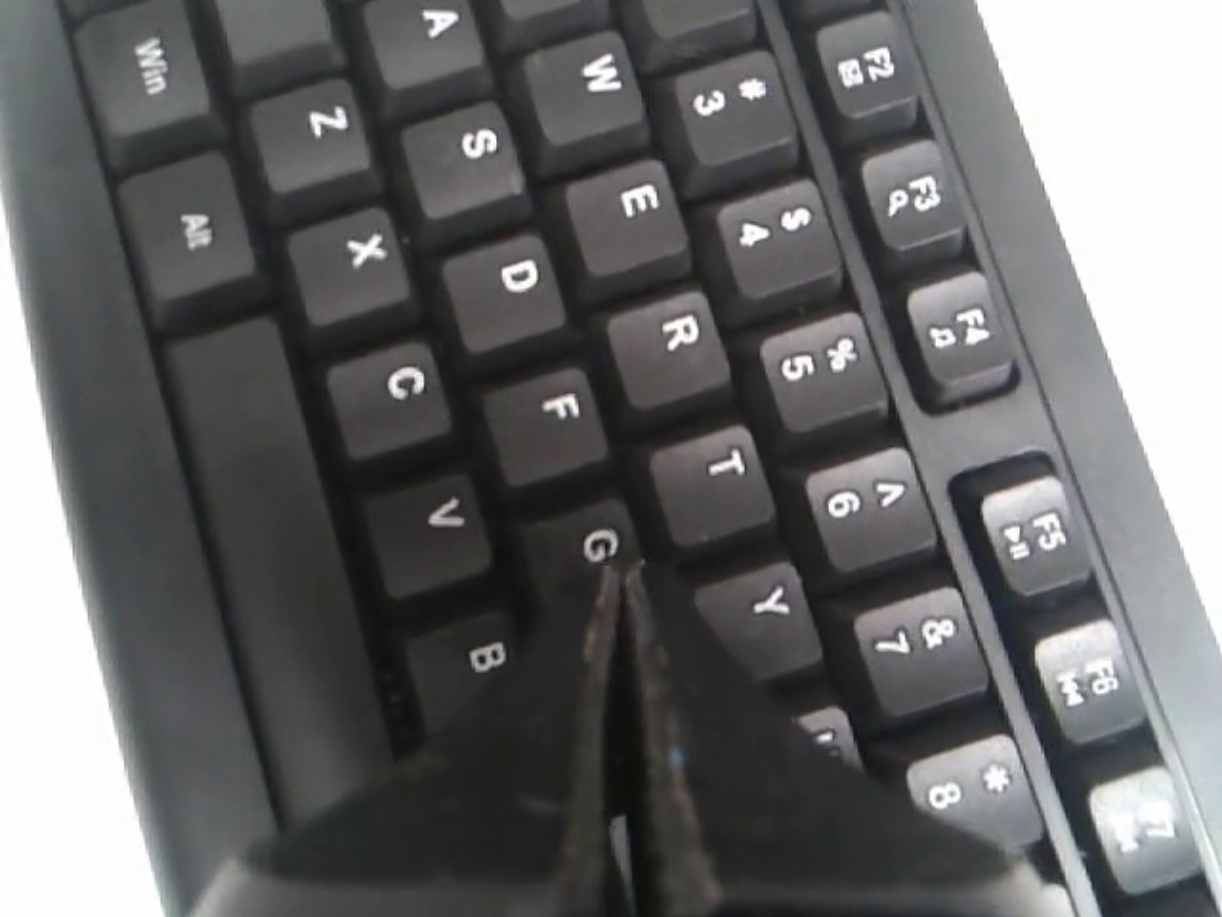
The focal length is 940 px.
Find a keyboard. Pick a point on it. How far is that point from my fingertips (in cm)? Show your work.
Where the fingertips would meet: pixel (622, 684), depth ≈ 12.0 cm
Keyboard: pixel (434, 306), depth ≈ 13.0 cm
Ahead = object depth - fingertip depth = 13.0 - 12.0 = 1.0 cm
Right of the fingertips ≈ -2.6 cm
Down from the fingertips ≈ -4.9 cm
Distance = sqrt(ahead^2 + right^2 + down^2) = sqrt(1.0^2 + (-2.6)^2 + (-4.9)^2) = 5.6 cm
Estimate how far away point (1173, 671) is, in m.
0.124
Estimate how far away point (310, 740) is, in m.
0.123
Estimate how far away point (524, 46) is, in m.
0.133
